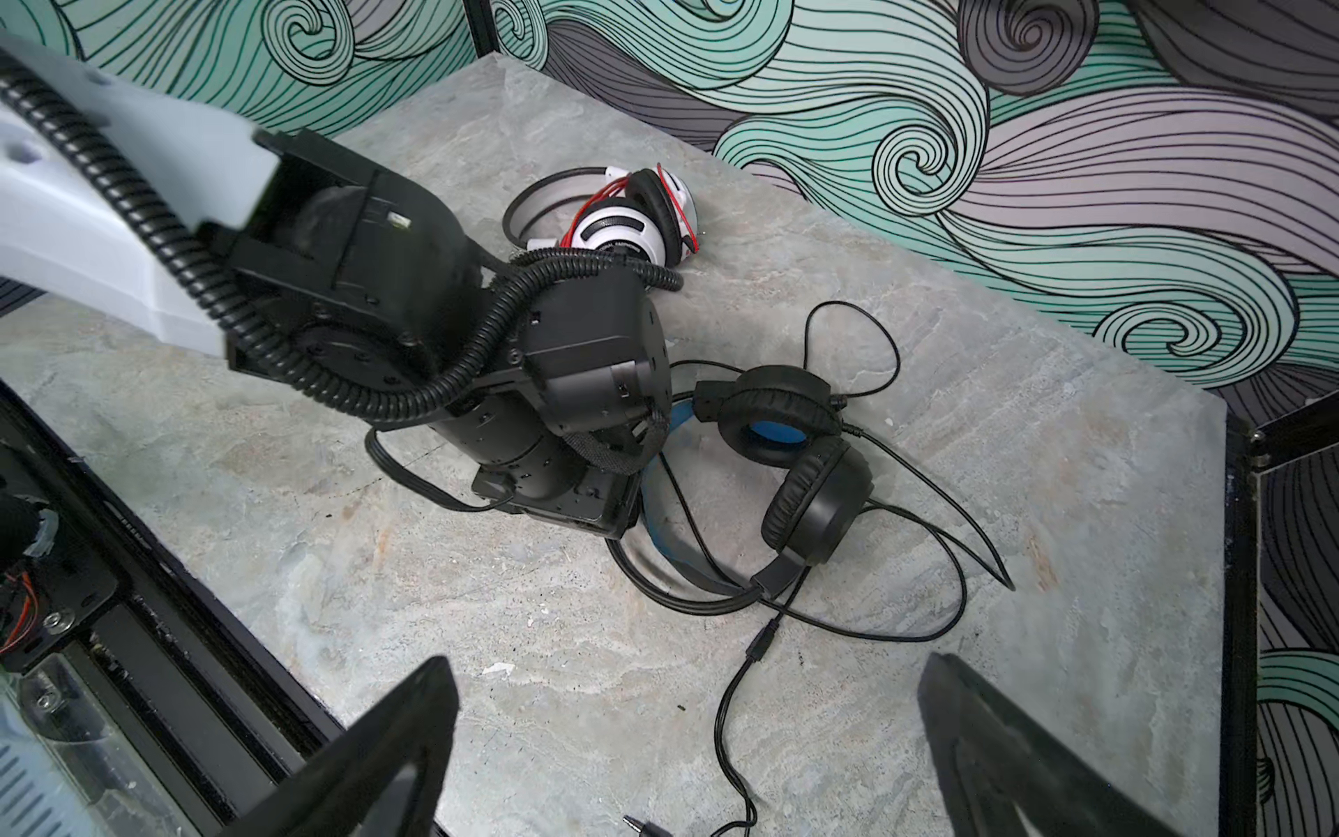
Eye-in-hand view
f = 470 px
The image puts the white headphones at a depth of 18.7 inches.
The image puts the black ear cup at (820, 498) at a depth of 13.3 inches.
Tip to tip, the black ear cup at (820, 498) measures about 3.5 inches.
